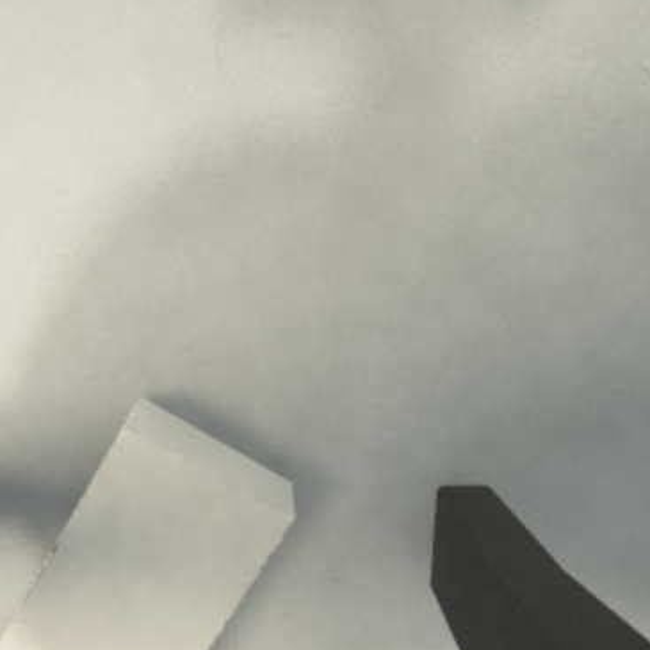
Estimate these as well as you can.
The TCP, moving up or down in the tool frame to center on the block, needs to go 0.2 inches down.
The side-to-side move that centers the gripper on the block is 0.3 inches to the left.
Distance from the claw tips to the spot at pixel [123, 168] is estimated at 2.6 inches.
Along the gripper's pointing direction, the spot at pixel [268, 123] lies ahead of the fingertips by 0.4 inches.
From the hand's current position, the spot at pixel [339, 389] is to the right.
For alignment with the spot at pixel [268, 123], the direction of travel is right.
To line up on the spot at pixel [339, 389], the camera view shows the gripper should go up.
